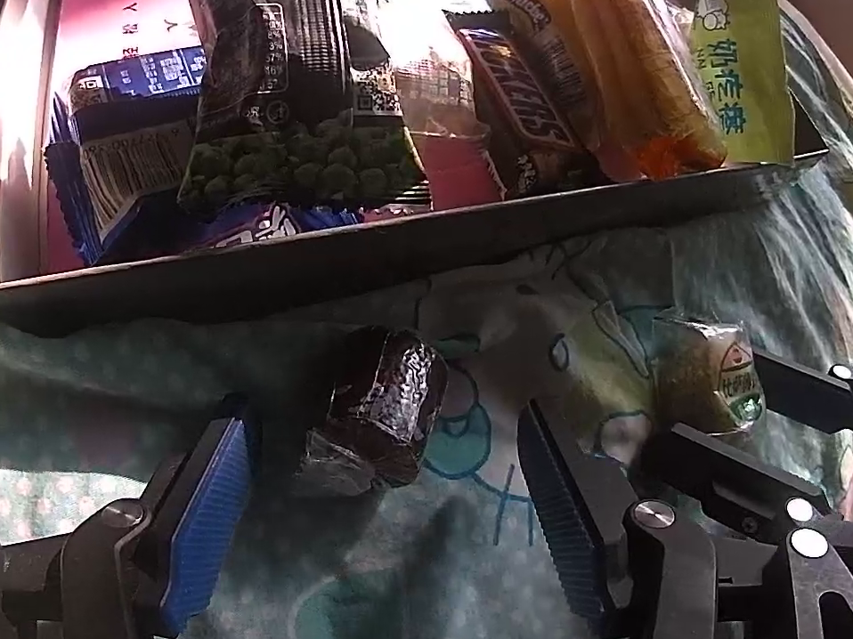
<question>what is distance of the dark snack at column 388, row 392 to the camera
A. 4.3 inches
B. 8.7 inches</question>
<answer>A</answer>
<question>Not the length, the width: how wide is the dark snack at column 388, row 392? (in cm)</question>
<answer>2.1 centimetres</answer>
